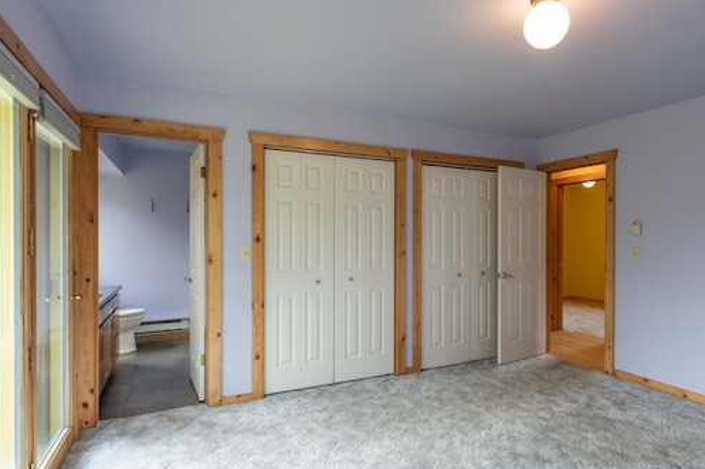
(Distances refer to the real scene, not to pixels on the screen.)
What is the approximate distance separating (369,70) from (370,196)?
1.19m

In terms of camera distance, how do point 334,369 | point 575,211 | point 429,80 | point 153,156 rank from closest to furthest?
point 429,80
point 334,369
point 153,156
point 575,211

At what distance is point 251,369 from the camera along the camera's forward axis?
319cm

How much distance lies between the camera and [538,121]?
3666mm

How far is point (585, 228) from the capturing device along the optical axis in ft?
25.4

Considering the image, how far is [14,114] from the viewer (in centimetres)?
188

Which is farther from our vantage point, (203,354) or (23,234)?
(203,354)

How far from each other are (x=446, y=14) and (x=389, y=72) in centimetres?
75

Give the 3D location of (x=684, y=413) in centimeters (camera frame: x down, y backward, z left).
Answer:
(129, -268, -239)

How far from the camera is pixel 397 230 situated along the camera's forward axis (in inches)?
145

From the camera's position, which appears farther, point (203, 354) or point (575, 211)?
point (575, 211)

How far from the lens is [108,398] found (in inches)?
131

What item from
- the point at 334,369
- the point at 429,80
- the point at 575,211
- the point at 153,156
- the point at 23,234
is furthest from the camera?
the point at 575,211

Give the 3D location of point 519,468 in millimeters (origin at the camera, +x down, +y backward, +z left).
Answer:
(1260, -2078, -905)

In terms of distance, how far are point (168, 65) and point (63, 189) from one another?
1.00m

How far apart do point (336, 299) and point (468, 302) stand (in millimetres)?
1411

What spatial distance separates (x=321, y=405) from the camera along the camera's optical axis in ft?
9.93

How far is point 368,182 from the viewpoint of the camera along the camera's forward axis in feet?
11.8

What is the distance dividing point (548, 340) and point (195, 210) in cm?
379

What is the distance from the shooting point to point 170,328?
17.3ft

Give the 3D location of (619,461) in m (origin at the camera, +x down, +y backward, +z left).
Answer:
(1.26, -2.09, -1.48)

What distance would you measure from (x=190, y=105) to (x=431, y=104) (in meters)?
1.83

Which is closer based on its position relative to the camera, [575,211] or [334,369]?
[334,369]
